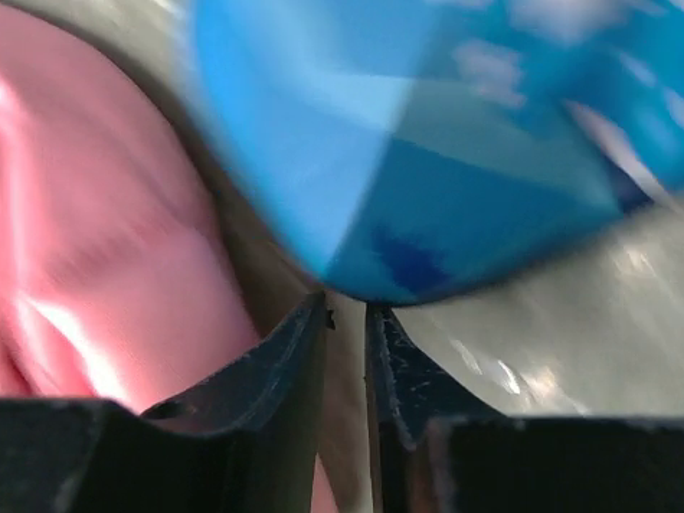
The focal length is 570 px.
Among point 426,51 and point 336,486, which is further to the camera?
point 336,486

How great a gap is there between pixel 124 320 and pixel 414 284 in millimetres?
61

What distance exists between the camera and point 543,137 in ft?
0.314

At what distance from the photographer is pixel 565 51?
8.8 centimetres

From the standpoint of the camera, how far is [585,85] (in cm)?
9.0

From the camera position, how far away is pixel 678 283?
13.8 centimetres

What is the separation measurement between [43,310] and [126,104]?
0.200ft

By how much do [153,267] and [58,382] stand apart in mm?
30

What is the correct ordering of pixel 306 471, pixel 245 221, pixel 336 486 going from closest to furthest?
pixel 306 471, pixel 245 221, pixel 336 486

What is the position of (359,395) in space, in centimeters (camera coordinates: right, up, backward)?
(0.6, -4.5, -18.2)

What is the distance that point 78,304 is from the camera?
4.68 inches

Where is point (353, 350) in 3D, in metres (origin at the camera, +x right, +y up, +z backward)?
(0.004, -0.029, -0.177)

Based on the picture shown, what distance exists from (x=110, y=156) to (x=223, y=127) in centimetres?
4.1

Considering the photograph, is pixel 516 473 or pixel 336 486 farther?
pixel 336 486

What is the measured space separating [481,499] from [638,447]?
1.0 centimetres

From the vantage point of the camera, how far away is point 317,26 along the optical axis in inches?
3.87

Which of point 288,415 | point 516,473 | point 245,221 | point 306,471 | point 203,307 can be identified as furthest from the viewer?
point 245,221

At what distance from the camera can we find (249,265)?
0.180 m

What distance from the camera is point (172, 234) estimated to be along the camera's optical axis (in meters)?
0.136

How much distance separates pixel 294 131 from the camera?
0.351 ft

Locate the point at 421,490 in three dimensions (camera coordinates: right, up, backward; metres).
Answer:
(0.005, -0.016, -0.039)

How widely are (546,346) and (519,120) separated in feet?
0.270

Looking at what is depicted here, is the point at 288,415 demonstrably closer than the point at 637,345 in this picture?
Yes
